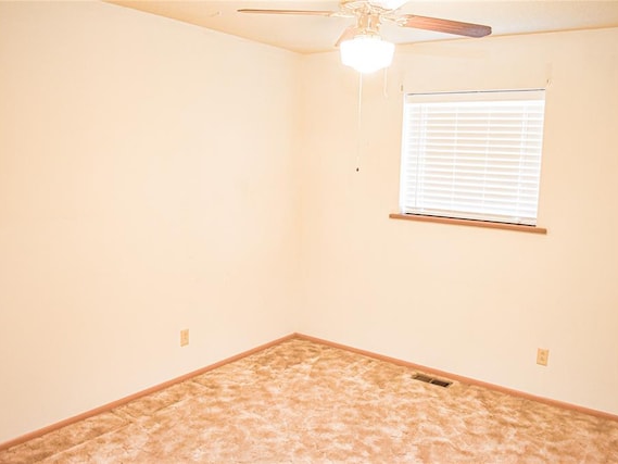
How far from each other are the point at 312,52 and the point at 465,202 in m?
1.59

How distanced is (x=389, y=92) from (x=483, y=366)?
1958 mm

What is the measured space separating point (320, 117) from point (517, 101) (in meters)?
1.45

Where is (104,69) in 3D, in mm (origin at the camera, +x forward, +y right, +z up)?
(3025, -1087, 867)

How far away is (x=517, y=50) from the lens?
3407 millimetres

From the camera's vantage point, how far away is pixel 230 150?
3.84 meters

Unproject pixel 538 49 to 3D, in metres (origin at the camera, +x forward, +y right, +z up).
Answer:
(3.34, 1.35, 1.07)

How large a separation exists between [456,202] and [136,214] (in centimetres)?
205

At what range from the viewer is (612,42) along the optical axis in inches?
123

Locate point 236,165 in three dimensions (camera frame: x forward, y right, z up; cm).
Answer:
(390, -50, 46)

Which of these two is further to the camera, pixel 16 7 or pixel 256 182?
pixel 256 182

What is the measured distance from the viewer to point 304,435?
301 centimetres

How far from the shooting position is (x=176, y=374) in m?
3.65

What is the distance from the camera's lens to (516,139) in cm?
351

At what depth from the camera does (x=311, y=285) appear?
453 cm

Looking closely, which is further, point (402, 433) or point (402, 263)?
point (402, 263)

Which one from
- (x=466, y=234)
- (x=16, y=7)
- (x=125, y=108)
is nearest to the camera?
(x=16, y=7)

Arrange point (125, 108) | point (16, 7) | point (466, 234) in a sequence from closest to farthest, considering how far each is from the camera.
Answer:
point (16, 7)
point (125, 108)
point (466, 234)

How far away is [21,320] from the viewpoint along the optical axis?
110 inches

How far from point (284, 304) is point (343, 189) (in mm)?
1036

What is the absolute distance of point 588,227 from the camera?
3290 millimetres

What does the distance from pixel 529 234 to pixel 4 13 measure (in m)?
3.05

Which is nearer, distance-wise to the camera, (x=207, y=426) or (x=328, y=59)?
(x=207, y=426)
